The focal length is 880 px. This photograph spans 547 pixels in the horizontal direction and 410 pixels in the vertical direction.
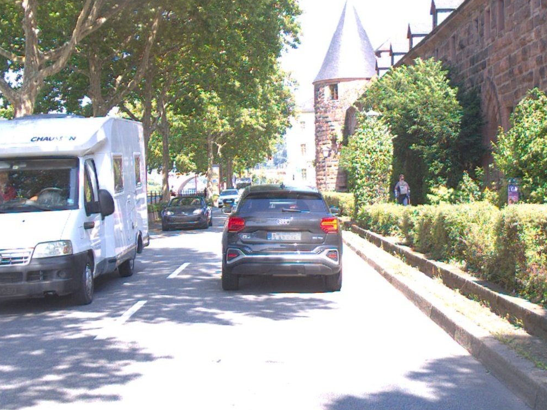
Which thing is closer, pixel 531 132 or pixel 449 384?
pixel 449 384

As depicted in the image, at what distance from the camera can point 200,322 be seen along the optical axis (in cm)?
1015

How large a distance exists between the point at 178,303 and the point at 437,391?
17.7 feet

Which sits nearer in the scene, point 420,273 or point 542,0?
point 420,273

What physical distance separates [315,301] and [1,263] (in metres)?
4.13

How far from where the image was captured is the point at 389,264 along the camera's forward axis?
15.3 meters

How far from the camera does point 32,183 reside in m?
15.4

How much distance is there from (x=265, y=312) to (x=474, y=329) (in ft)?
10.3

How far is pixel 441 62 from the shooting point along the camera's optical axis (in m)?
43.8

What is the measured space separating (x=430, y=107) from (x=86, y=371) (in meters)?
30.3

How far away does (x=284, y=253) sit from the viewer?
12227 mm

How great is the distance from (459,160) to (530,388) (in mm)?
30352

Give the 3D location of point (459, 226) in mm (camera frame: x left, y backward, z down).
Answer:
(-2786, -13204, 314)

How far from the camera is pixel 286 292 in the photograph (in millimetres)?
12908

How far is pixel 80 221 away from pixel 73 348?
3.59 metres

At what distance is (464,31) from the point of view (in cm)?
3906

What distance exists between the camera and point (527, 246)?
9077mm

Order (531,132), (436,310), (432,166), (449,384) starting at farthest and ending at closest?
1. (432,166)
2. (531,132)
3. (436,310)
4. (449,384)

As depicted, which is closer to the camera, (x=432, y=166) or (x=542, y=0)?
(x=542, y=0)

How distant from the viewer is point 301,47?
58309 millimetres

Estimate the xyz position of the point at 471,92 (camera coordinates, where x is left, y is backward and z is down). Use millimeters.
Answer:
(-8194, -36238, -4438)

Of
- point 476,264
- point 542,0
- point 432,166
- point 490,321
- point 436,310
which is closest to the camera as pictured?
point 490,321

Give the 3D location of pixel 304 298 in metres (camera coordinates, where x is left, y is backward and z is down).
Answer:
(-0.43, -12.21, 1.23)
